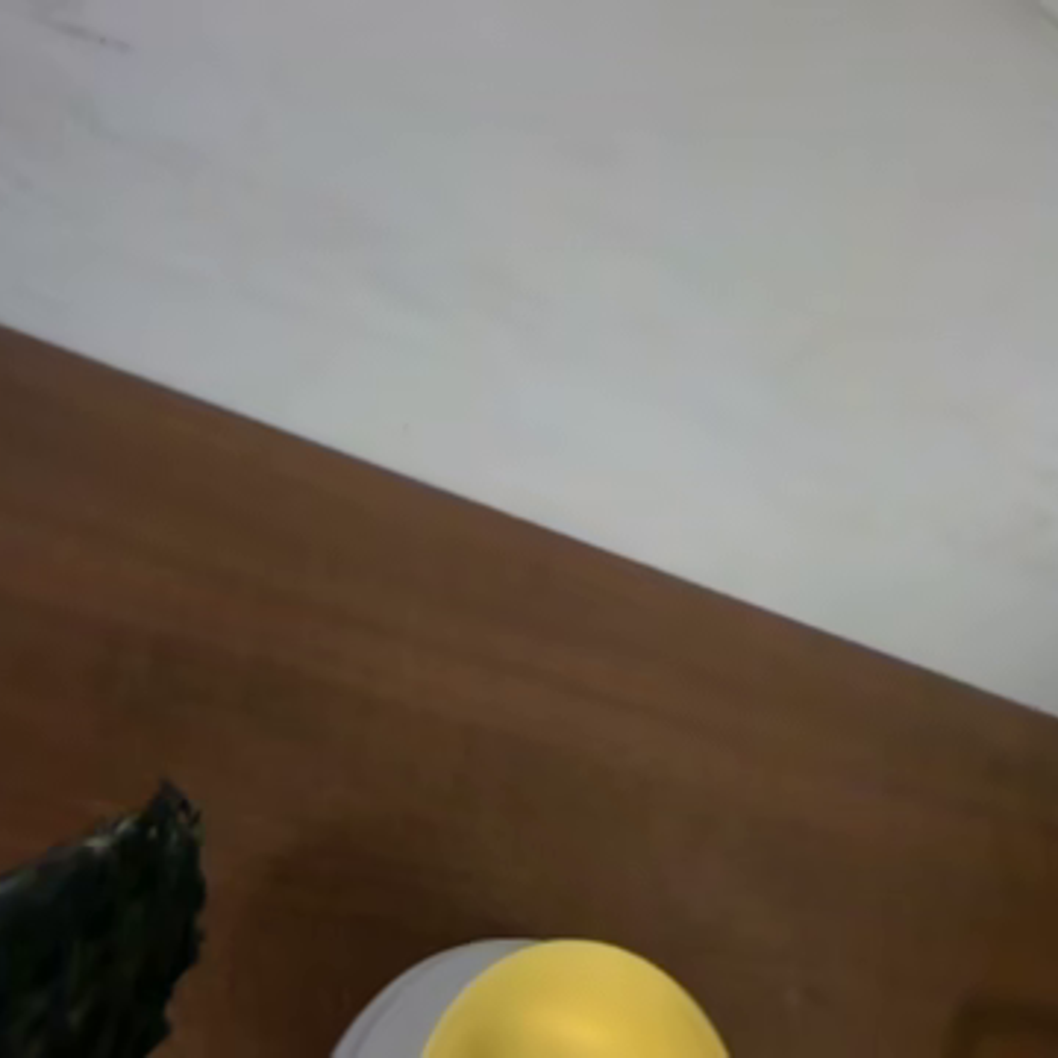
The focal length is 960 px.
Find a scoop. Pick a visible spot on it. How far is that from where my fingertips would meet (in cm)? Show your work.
Where the fingertips would meet: pixel (650, 868), depth ~ 9.5 cm
Scoop: pixel (571, 1006), depth ~ 34.2 cm
Ahead = object depth - fingertip depth = 34.2 - 9.5 = 24.7 cm
Right of the fingertips ~ -3.1 cm
Down from the fingertips ~ 13.7 cm
Total distance = sqrt(ahead**2 + right**2 + down**2) = sqrt(24.7**2 + (-3.1)**2 + 13.7**2) = 28.4 cm
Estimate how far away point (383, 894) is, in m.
0.398
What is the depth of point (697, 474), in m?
0.559
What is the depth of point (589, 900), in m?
0.443
